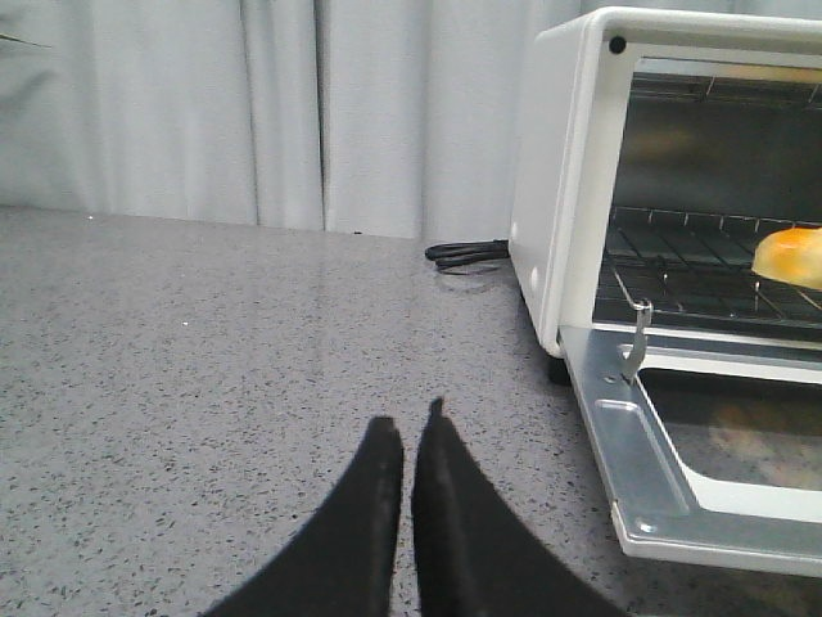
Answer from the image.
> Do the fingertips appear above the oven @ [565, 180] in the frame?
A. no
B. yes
A.
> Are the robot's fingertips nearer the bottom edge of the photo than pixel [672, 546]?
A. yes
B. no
B.
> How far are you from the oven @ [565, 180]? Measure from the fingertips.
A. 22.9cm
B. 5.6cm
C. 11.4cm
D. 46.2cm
A.
